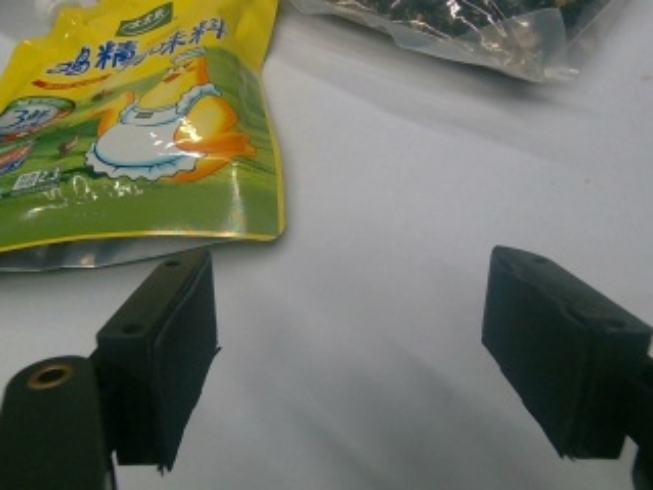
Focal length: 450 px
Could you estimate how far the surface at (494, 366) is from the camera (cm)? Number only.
12.2

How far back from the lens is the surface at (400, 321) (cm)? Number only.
13.3

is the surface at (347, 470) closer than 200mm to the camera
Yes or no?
Yes

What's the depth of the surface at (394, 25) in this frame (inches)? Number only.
7.9

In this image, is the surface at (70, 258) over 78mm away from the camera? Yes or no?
Yes

